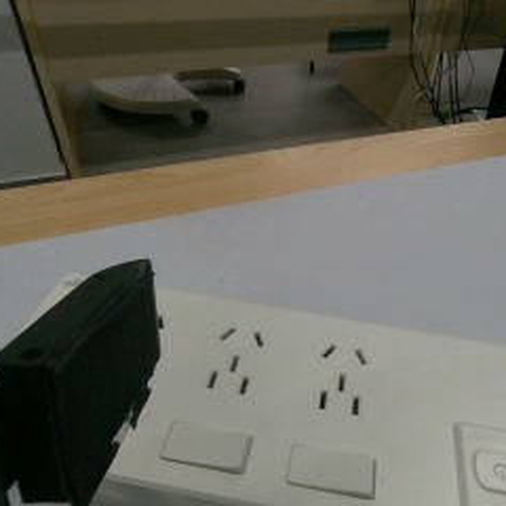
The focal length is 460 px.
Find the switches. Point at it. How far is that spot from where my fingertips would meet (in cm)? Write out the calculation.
Where the fingertips would meet: pixel (338, 283), depth ≈ 11.4 cm
Switches: pixel (207, 445), depth ≈ 15.8 cm
Forward = object depth - fingertip depth = 15.8 - 11.4 = 4.4 cm
Right of the fingertips ≈ -4.2 cm
Down from the fingertips ≈ 5.9 cm
Total distance = √(forward² + right² + down²) = √(4.4² + (-4.2)² + 5.9²) = 8.5 cm
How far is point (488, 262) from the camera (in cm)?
28.3
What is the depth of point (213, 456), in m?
0.16
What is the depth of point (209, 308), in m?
0.21
